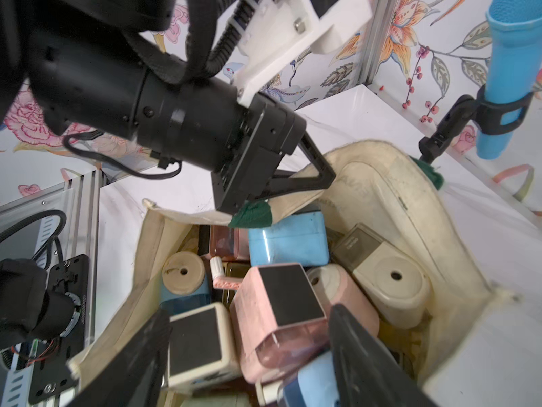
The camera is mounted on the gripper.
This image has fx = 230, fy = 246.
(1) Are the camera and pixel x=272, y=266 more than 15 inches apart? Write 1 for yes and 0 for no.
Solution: 0
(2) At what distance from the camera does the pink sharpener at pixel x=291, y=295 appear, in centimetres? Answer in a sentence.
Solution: The camera sees the pink sharpener at pixel x=291, y=295 at a depth of 17.5 centimetres.
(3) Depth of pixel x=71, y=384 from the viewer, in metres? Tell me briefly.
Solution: Along the camera's viewing axis, pixel x=71, y=384 is 0.307 metres out.
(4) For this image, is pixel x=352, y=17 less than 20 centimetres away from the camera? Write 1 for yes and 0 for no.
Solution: 1
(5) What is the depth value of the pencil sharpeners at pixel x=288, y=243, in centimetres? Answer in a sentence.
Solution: The pencil sharpeners at pixel x=288, y=243 is at a depth of 21.5 centimetres.
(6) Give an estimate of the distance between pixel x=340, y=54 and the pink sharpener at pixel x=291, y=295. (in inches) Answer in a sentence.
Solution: The distance from pixel x=340, y=54 to the pink sharpener at pixel x=291, y=295 is 22.7 inches.
